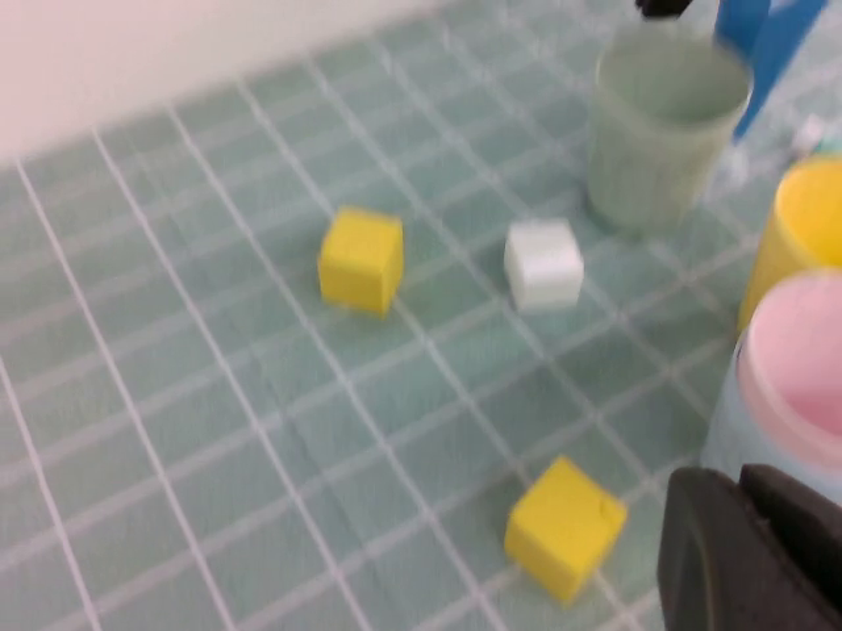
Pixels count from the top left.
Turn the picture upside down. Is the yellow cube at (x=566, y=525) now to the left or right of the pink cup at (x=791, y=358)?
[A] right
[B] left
[A]
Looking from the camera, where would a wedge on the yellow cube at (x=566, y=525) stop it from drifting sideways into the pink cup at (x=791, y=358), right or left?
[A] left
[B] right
[B]
